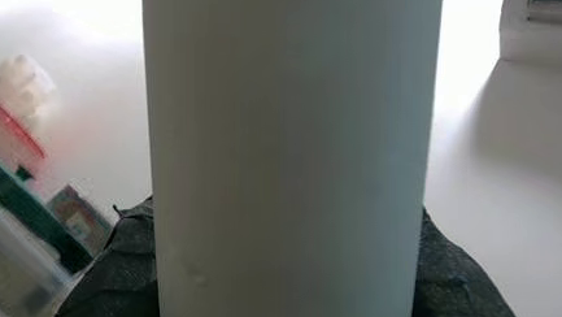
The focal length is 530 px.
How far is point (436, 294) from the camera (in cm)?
6.4
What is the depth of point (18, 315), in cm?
103.8
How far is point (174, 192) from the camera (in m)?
0.058
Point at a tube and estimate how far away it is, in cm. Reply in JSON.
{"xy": [290, 107], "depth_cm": 5.4}
